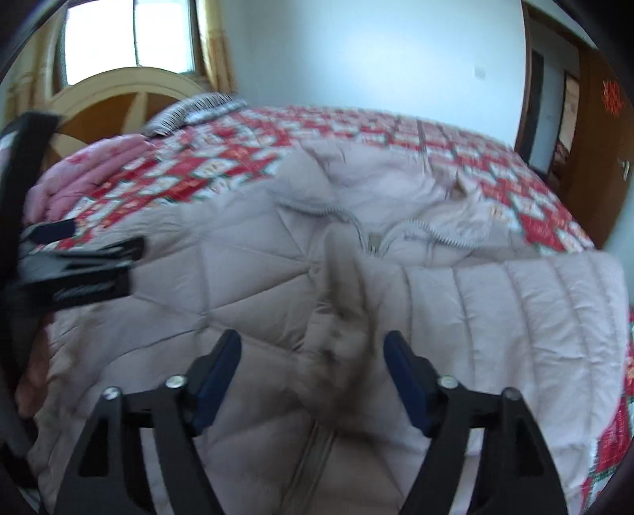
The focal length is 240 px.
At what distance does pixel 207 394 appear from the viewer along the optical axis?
6.6 cm

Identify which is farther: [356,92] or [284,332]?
[356,92]

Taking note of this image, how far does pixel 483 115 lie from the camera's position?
1300 millimetres

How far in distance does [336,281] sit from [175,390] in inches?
5.49

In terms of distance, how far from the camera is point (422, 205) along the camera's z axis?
291mm

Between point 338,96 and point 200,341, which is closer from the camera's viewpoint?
point 200,341

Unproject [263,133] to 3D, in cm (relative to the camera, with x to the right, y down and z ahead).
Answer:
(-14.3, -42.2, 65.6)

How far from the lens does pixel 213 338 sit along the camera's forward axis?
14.0cm

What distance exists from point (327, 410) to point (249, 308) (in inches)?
3.34

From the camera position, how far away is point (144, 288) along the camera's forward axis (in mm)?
166

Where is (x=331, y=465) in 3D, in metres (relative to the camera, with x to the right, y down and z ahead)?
(0.012, 0.101, 0.095)

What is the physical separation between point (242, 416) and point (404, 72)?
222.9 cm

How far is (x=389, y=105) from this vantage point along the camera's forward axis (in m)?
1.607

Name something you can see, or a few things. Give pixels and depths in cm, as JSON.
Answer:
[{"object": "jacket", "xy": [258, 277], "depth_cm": 18.6}]

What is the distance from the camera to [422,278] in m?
0.182

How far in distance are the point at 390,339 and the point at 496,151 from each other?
36.71 inches

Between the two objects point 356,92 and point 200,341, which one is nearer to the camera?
point 200,341

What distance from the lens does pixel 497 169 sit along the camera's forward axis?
0.464 metres
